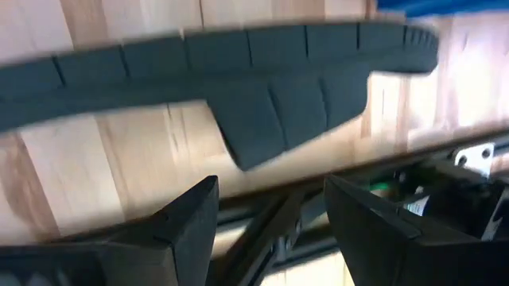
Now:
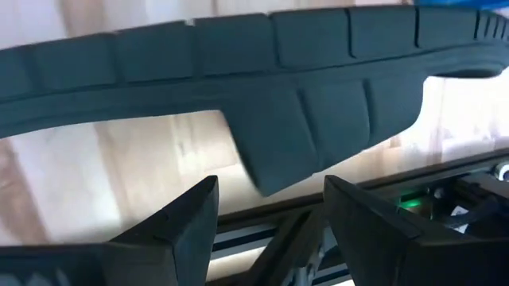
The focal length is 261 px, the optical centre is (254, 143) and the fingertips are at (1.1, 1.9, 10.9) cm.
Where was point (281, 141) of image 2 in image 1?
[255, 125]
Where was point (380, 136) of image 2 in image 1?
[335, 121]
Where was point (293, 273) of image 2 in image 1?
[271, 244]
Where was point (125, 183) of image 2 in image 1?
[124, 173]
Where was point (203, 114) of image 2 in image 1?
[194, 110]
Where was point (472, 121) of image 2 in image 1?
[433, 112]
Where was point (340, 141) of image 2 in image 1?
[303, 124]
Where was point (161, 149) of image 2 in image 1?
[156, 141]
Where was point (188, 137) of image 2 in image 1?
[180, 129]
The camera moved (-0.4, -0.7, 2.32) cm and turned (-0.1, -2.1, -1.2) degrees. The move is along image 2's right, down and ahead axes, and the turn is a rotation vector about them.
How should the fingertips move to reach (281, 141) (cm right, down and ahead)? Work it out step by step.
Same point in image 1: (255, 125)
Lens distortion: small
With the camera's turn undone = (255, 125) rotated by (0.1, 2.1, 1.2) degrees = (265, 125)
Disparity in x = 265 - 281 = -16 px
Pixels from centre = 265 - 254 = 11 px
Depth = (focal length · move right - pixels from centre · move ahead) / disparity = (261 · (-0.4) - 11 · 2.32) / (-16) = (-104.4 - 25.52) / (-16) = -129.92 / (-16) = 8.1 cm
Right of the camera = (x - centre x) · depth / focal length = (281 - 254) · 8.1 / 261 = 0.8 cm
Down from the camera = (y - centre y) · depth / focal length = (141 - 143) · 8.1 / 261 = -0.1 cm
From the fingertips = (right, down, depth) - fingertips = (0.8, -0.1, 8.1) - (1.1, 1.9, 10.9) = (-0.3, -2.0, -2.8) cm
Between the fingers? no
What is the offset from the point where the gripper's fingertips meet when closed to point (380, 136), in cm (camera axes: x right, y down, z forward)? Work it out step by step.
Same point in image 1: (335, 121)
Lens distortion: small
With the camera's turn undone = (335, 121) rotated by (0.1, 2.1, 1.2) degrees = (346, 122)
Disparity in x = 346 - 380 = -34 px
Pixels from centre = 346 - 254 = 92 px
Depth = (focal length · move right - pixels from centre · move ahead) / disparity = (261 · (-0.4) - 92 · 2.32) / (-34) = (-104.4 - 213.44) / (-34) = -317.84 / (-34) = 9.3 cm
Right of the camera = (x - centre x) · depth / focal length = (380 - 254) · 9.3 / 261 = 4.5 cm
Down from the camera = (y - centre y) · depth / focal length = (136 - 143) · 9.3 / 261 = -0.2 cm
From the fingertips = (right, down, depth) - fingertips = (4.5, -0.2, 9.3) - (1.1, 1.9, 10.9) = (3.4, -2.1, -1.6) cm
Between the fingers? no
